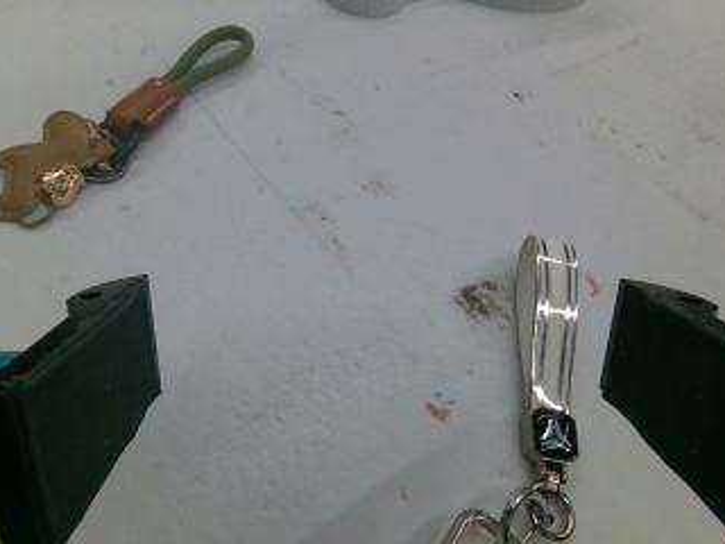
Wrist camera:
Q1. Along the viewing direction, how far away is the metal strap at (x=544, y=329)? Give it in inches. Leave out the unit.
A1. 7.3

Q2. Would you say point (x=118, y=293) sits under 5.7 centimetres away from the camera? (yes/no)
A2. no

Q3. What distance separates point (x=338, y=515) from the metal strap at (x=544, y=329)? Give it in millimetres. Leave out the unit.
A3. 98

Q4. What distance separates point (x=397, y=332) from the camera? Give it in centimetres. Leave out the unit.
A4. 19.0

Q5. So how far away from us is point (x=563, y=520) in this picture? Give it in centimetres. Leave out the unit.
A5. 15.8

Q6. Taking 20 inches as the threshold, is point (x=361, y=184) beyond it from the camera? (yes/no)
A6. no

